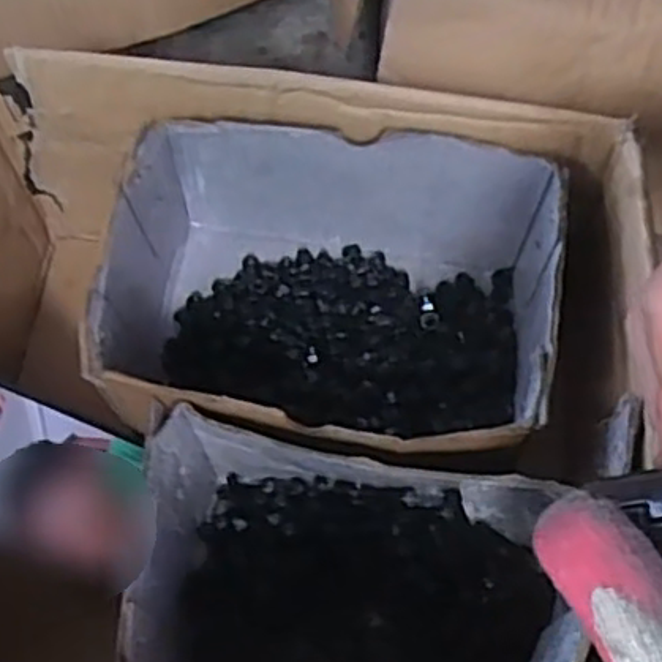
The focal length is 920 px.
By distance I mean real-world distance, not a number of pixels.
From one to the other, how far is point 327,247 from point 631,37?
0.641 ft

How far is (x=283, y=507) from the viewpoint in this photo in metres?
0.46

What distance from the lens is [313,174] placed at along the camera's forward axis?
0.48 m

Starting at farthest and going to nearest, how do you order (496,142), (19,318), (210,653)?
(19,318) > (496,142) > (210,653)

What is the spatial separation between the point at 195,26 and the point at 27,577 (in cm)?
40.1

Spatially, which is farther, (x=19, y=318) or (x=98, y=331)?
(x=19, y=318)

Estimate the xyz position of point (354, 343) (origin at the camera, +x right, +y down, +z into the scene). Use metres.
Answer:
(0.013, 0.007, 0.491)

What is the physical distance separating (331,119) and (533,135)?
0.10 metres

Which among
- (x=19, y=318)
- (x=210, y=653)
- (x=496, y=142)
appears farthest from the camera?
(x=19, y=318)

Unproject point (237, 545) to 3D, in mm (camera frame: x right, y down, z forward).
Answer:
(-45, 104, 445)

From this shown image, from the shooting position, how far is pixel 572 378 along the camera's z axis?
457 millimetres

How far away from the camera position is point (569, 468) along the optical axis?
1.503 feet

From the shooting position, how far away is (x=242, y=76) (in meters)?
0.46

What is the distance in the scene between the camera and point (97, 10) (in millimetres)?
617

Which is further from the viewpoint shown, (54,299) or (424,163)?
(54,299)

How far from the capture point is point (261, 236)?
0.54 metres

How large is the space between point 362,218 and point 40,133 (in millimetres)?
182

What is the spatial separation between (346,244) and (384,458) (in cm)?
17.6

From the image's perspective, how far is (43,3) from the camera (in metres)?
0.60

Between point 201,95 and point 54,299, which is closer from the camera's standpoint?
point 201,95

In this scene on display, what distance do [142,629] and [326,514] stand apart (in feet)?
0.40

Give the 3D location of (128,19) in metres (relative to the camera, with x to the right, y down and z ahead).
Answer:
(-0.137, -0.211, 0.628)

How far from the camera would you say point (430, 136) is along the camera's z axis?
1.483 ft
